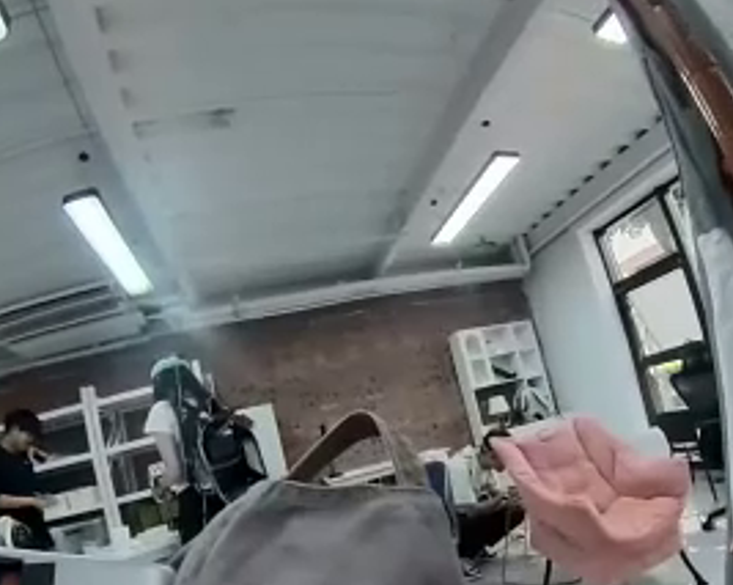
1. What's the depth of the surface at x=501, y=339 in this frame? [meters]
4.55 m.
2. What's the depth of the surface at x=468, y=394 in this frame? [meters]
4.25 m.
3. What's the depth of the surface at x=701, y=108 in this frame? [meters]
0.30 m.
4. What's the depth of the surface at x=418, y=352 in this frame? [meters]
4.48 m.
5. What's the depth of the surface at x=487, y=146 in this frame? [meters]
3.20 m.
6. What's the depth of the surface at x=248, y=396 in this frame? [meters]
4.00 m.
